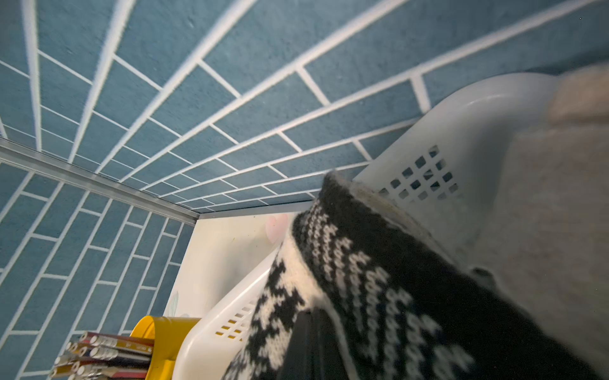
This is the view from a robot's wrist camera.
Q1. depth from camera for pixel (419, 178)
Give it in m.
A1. around 0.167 m

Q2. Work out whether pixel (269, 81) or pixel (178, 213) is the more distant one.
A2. pixel (178, 213)

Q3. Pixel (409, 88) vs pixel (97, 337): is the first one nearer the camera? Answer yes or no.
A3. yes

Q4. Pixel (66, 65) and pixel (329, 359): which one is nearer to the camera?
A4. pixel (329, 359)

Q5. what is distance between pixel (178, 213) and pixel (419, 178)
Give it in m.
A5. around 0.578 m

